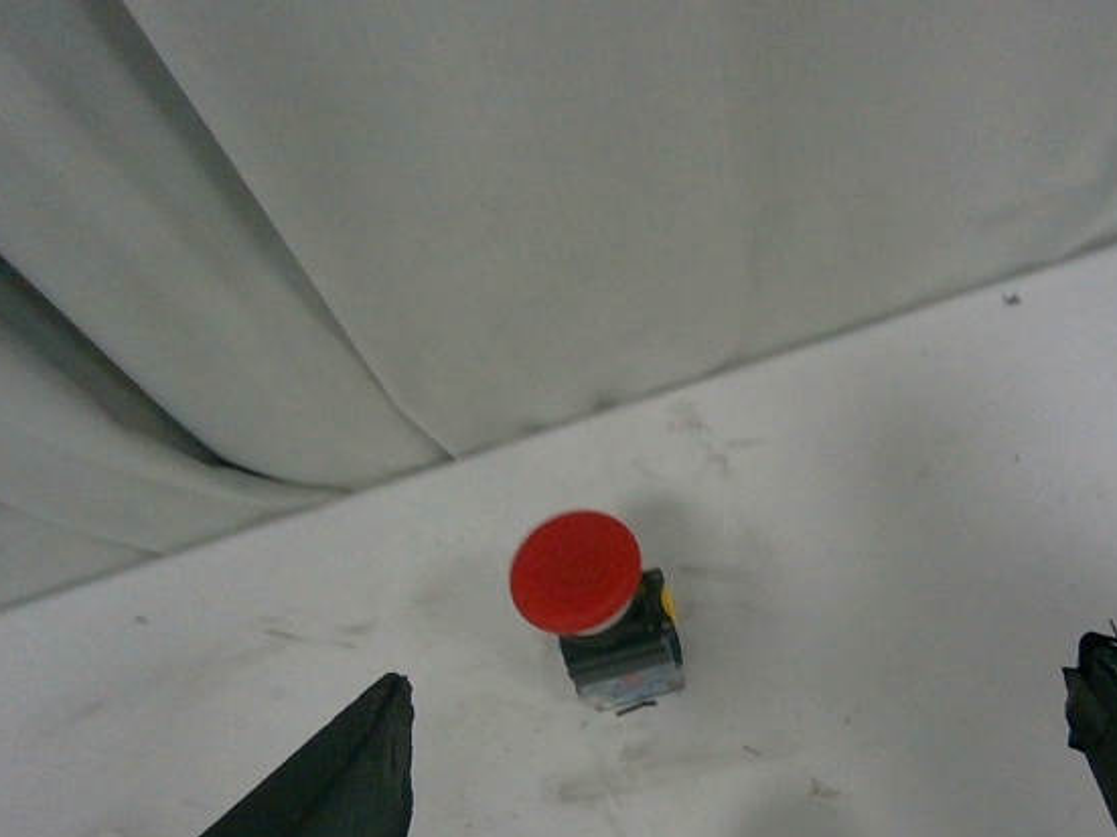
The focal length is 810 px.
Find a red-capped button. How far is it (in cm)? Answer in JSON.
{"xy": [576, 568], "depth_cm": 22.6}
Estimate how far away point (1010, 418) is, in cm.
30.8
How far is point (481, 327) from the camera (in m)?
0.274
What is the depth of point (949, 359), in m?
0.328
